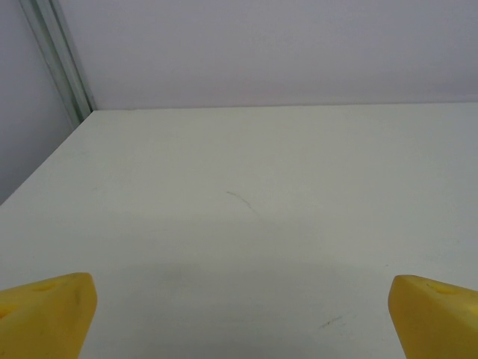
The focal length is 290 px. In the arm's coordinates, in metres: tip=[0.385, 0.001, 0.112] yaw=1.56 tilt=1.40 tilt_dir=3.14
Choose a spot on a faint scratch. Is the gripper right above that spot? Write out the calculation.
Faint scratch: pixel (243, 200)
Where the gripper would land: below the picture
Gap right in the picture ≈ -0.001 m
Gap up in the picture ≈ 0.161 m
Picture right, in the arm's axes = (cos(yaw), sin(yaw)) = (cos(1.56), sin(1.56)) = (0.011, 1.000)
Picture up, in the arm's axes = (-sin(yaw), cos(yaw)) = (-1.000, 0.011)
Move = gap right * picture right + gap up * picture up = -0.001 * (0.011, 1.000) + 0.161 * (-1.000, 0.011) = (-0.161, 0.001) m
Goal = tip + move = (0.385, 0.001) + (-0.161, 0.001) = (0.224, 0.002) m
Distance to move = sqrt((-0.161)^2 + 0.001^2) = 0.161 m
Lined up (within 0.02 m)? 0.161 >= 0.02, so no
